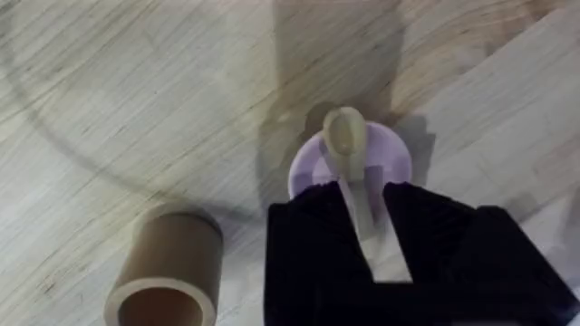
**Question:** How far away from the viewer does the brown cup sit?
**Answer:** 16.8cm.

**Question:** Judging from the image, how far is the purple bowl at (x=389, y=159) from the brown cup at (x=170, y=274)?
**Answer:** 14.3cm.

